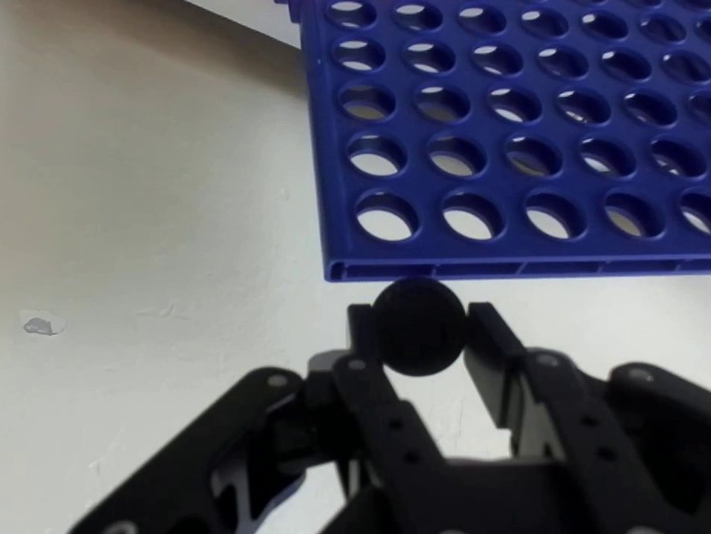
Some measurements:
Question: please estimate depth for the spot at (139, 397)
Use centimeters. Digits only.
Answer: 27.6

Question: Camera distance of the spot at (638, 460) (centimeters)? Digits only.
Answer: 9.1

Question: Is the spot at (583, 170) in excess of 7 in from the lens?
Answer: yes

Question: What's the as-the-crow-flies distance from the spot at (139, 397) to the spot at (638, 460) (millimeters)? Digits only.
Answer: 247

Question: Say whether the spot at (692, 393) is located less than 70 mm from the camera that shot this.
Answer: no

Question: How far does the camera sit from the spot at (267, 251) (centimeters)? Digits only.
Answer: 36.1

